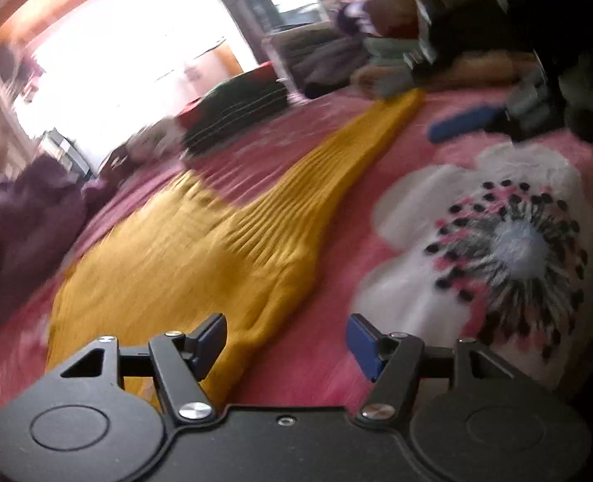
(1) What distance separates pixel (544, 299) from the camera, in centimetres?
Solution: 11.6cm.
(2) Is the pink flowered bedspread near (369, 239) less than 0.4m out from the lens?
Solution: Yes.
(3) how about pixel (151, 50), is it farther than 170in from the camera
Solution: No.
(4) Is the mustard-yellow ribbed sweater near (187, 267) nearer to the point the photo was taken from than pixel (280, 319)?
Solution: No.
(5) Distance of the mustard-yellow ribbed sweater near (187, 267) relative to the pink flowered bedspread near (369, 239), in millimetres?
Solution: 142mm.
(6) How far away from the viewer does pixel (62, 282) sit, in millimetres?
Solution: 406mm.
